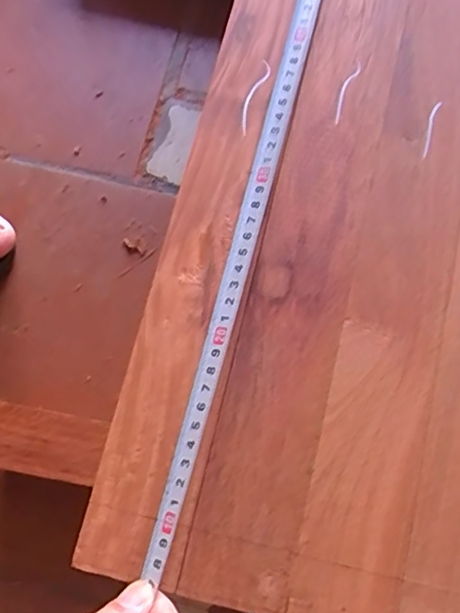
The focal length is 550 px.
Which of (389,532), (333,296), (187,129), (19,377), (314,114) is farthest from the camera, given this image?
(187,129)

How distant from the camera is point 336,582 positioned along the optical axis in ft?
0.860

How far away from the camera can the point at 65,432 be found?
0.340 meters

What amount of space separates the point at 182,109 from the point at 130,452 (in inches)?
11.73

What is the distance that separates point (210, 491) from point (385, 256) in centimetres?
16.2

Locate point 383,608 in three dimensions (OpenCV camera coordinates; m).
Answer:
(0.076, 0.149, 0.257)

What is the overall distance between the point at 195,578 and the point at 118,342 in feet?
0.625

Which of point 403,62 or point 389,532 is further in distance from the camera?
point 403,62

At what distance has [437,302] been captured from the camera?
0.301 metres

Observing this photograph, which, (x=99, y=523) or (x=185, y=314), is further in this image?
(x=185, y=314)

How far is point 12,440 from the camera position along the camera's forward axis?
1.125ft

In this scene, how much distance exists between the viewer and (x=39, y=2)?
500 mm

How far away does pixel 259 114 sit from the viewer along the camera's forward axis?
13.39 inches

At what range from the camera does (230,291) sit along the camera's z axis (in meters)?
0.306

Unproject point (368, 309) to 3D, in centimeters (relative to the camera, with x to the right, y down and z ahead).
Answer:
(7.7, 0.3, 30.0)

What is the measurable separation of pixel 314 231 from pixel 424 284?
69 millimetres

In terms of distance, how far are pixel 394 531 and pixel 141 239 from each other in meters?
0.279

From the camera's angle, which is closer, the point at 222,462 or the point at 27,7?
the point at 222,462

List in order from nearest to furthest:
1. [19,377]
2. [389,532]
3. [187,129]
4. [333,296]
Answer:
1. [389,532]
2. [333,296]
3. [19,377]
4. [187,129]

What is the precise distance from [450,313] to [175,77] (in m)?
0.310

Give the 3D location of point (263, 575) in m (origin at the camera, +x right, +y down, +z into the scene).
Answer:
(0.017, 0.135, 0.265)

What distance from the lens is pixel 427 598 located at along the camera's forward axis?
259mm

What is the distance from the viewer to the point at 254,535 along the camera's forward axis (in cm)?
27.1
